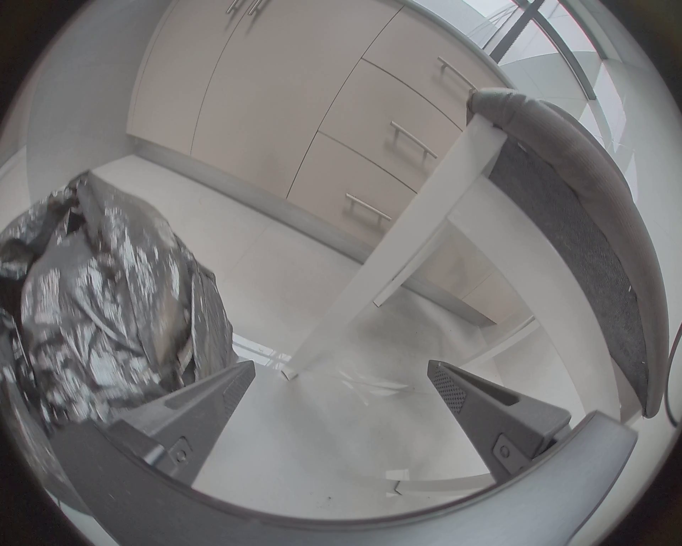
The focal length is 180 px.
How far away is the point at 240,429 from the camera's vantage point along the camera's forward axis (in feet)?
0.671

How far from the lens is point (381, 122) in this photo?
383mm

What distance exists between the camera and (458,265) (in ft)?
2.082

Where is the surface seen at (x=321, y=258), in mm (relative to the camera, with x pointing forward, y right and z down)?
(619, -65, -49)

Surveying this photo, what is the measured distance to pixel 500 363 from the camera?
2.412 feet

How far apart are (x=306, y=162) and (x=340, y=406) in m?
0.593

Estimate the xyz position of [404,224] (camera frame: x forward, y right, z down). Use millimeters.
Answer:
(128, 46, -35)

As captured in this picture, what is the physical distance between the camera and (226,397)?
6.1 centimetres

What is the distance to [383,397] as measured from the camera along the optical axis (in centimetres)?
36.6

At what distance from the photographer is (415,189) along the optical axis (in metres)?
0.485

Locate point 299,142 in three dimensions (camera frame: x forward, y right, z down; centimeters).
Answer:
(42.7, -11.3, -35.1)

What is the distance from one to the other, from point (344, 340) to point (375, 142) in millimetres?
513

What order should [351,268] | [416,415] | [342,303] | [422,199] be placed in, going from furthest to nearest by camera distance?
[351,268] > [416,415] > [342,303] > [422,199]

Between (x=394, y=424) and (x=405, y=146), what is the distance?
0.677 meters

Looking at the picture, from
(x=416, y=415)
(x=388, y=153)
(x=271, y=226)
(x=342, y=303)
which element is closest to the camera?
(x=342, y=303)

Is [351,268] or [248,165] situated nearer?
[248,165]

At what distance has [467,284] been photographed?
686 millimetres

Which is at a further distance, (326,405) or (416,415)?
(416,415)

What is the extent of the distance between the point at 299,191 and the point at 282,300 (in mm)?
323

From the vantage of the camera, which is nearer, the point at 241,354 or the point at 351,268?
the point at 241,354

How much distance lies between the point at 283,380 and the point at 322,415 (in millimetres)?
95

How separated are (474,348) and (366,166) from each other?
3.076 ft

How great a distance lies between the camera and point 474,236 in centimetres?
10.6
